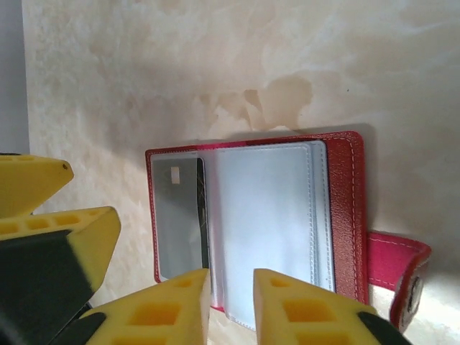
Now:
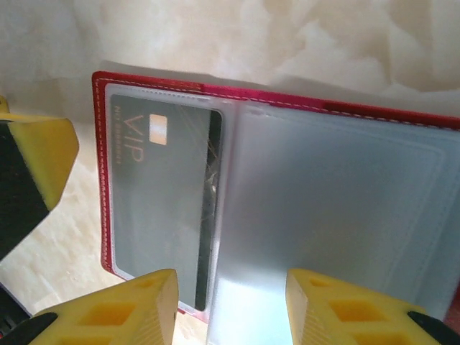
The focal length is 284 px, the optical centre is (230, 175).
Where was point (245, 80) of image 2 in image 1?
[198, 138]
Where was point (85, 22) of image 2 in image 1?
[133, 120]
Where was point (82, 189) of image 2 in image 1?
[132, 217]
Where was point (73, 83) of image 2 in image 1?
[128, 153]
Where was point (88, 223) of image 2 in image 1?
[136, 240]
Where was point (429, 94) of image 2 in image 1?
[267, 131]
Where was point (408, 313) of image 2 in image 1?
on the gripper
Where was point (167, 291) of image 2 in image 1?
on the gripper
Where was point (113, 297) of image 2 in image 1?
on the gripper
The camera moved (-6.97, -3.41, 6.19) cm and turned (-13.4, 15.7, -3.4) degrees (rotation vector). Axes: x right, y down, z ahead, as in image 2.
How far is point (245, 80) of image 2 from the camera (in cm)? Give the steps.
Match in image 1: (198, 138)
Lens distortion: small
Without the rotation = (198, 138) rotated by (13.4, -15.7, 3.4) degrees = (114, 56)
Shift in x = 114 - 245 = -131 px
Pixels from centre = 114 - 230 = -116 px
Depth = (focal length · move right - pixels from centre · move ahead) / shift = (284 · (-6.97) - (-116) · 6.19) / (-131) = (-1979.48 - (-718.04)) / (-131) = -1261.44 / (-131) = 9.6 cm
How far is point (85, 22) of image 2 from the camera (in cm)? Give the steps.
Match in image 1: (133, 120)
Lens distortion: small
Without the rotation = (133, 120) rotated by (13.4, -15.7, 3.4) degrees = (27, 21)
Shift in x = 27 - 85 = -58 px
Pixels from centre = 27 - 230 = -203 px
Depth = (focal length · move right - pixels from centre · move ahead) / shift = (284 · (-6.97) - (-203) · 6.19) / (-58) = (-1979.48 - (-1256.57)) / (-58) = -722.91 / (-58) = 12.5 cm
